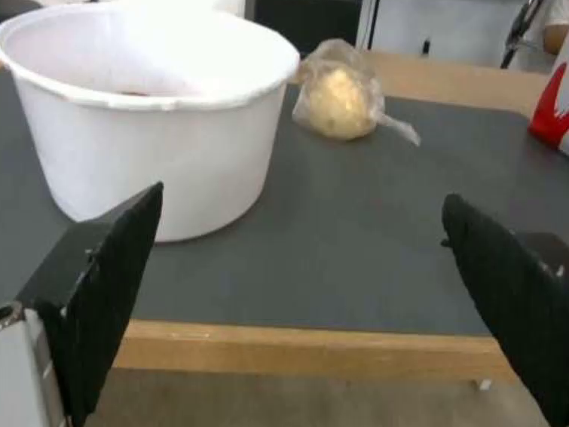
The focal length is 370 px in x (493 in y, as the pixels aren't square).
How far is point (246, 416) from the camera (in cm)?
102.1
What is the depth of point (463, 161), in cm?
44.3
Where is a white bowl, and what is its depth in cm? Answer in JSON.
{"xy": [212, 71], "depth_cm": 39.6}
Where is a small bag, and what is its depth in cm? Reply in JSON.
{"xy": [340, 103], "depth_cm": 42.4}
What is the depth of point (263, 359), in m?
0.24
